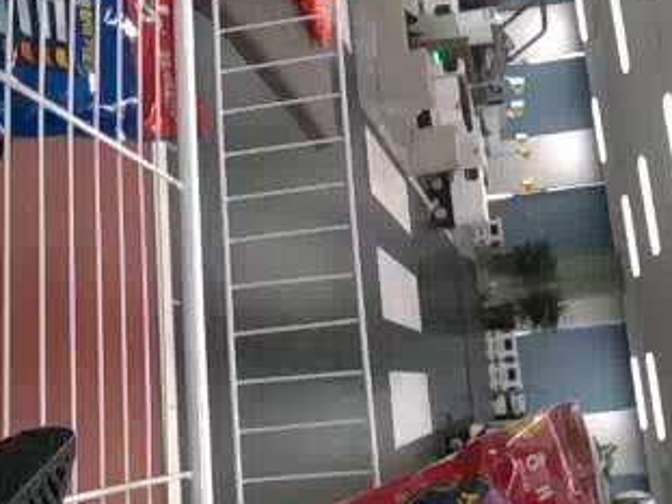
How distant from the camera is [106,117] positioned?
0.491m

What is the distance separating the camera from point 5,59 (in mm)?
451

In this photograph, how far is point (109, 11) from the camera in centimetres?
48.8

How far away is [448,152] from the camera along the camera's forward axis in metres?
7.647

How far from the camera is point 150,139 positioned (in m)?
0.517

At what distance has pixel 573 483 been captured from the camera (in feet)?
1.370
